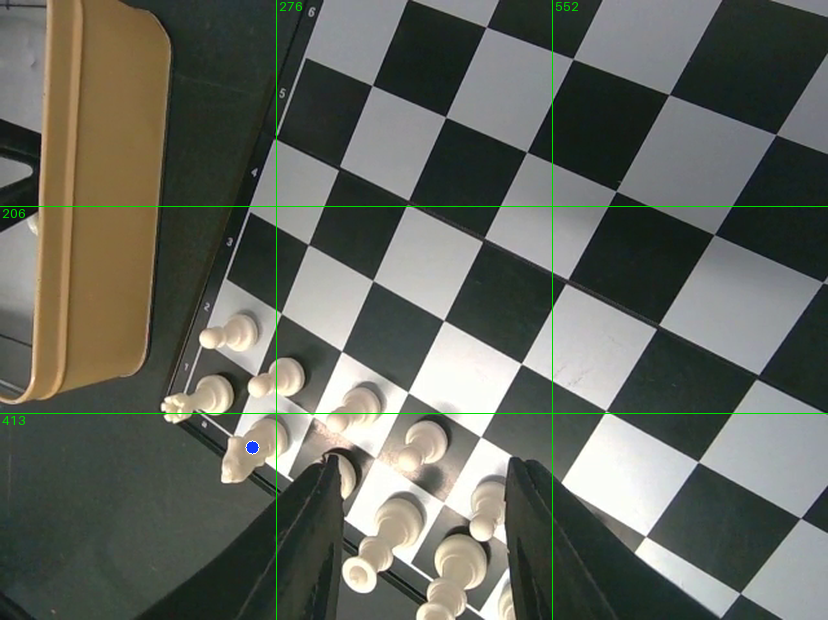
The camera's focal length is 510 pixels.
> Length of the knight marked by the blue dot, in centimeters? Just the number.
3.1
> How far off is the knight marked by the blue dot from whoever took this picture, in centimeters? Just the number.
20.0
